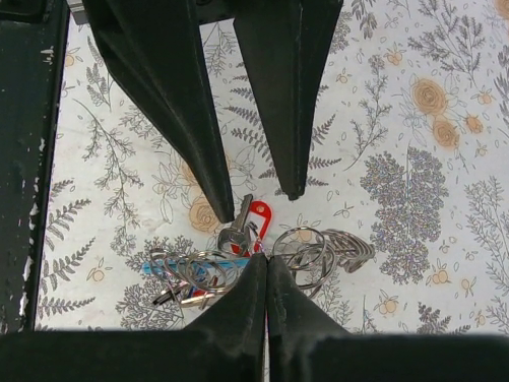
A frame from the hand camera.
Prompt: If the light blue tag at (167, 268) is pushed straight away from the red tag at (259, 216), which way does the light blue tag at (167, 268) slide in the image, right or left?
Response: left

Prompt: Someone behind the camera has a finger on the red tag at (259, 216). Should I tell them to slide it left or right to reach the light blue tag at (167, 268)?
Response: left

